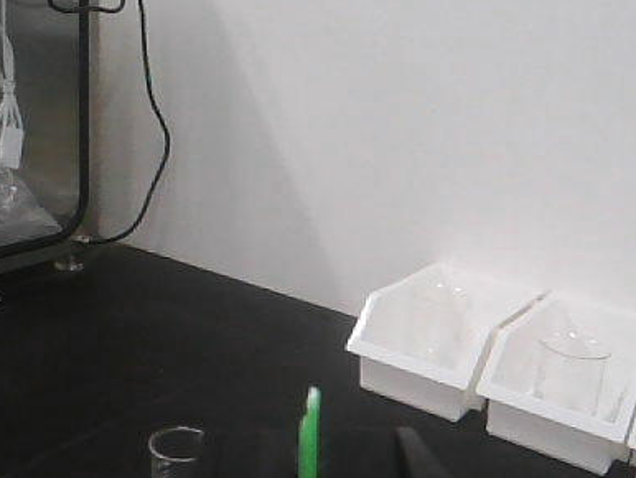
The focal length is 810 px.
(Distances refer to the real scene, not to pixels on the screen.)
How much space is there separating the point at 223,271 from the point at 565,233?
0.568 meters

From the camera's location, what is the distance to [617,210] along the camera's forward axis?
991mm

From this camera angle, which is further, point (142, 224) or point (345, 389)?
point (142, 224)

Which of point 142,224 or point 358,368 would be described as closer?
point 358,368

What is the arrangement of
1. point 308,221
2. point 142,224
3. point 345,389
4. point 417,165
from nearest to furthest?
point 345,389 → point 417,165 → point 308,221 → point 142,224

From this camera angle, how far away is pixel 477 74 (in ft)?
3.470

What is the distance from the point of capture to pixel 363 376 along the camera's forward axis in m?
0.975

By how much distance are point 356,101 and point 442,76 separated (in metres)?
0.134

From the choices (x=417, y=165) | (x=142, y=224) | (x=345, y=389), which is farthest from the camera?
(x=142, y=224)

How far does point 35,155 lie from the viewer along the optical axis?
119.7 cm

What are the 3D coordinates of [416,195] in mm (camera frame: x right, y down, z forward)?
(136, -60, 1132)

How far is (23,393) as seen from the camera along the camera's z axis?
2.965 feet

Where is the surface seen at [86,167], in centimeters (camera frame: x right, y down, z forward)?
(-36.0, -11.1, 127.1)

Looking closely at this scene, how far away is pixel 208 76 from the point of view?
4.243ft

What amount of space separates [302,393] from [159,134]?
608mm

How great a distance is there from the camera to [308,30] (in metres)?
1.180

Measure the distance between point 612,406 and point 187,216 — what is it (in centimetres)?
76.8

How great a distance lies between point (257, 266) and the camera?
1.305m

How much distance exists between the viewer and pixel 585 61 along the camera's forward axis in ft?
3.225

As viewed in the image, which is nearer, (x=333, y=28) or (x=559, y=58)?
(x=559, y=58)

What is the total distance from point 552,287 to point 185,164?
63.0 cm

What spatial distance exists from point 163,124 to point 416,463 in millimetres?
1293

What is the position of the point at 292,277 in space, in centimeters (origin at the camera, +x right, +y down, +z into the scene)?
(-4.0, 6.1, 127.1)
